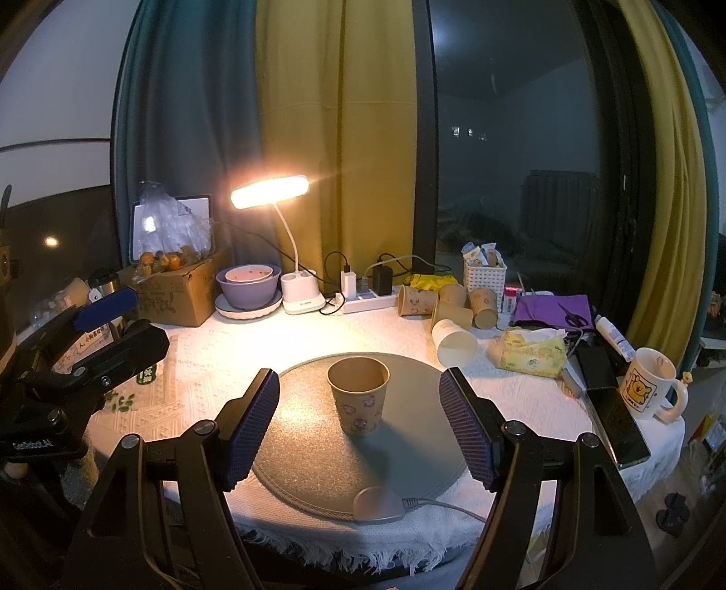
Where in the image can you see any mat?
Answer:
(308, 463)
How far does the camera sit from the lit desk lamp? Round it.
Answer:
69cm.
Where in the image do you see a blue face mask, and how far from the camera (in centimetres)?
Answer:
No blue face mask visible.
What's the distance from my viewpoint to the spot at (380, 263)? Round it.
Answer:
69cm.
